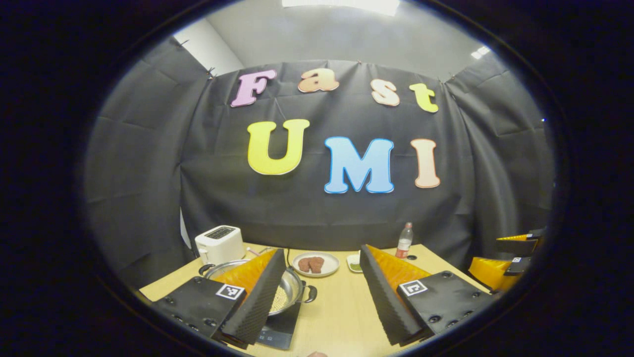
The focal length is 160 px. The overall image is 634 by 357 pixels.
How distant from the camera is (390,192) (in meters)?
0.80

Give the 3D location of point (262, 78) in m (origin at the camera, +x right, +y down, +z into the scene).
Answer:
(-0.395, -0.840, 0.864)

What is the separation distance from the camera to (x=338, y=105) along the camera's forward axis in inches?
32.70

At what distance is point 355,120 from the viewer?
2.717 feet

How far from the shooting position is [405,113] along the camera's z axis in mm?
816

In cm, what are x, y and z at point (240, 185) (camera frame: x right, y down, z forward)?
(-42.5, 2.2, 81.2)

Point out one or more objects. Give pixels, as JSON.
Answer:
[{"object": "pot", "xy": [293, 288]}]

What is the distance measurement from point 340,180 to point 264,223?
0.49 metres

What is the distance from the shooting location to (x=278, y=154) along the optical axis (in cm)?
82.8

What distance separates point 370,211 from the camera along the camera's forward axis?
0.79 metres

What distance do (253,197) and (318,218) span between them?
374 mm

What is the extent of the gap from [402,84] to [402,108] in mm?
273

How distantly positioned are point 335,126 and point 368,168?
1.060ft

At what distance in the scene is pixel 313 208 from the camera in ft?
2.65

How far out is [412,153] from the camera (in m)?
0.80
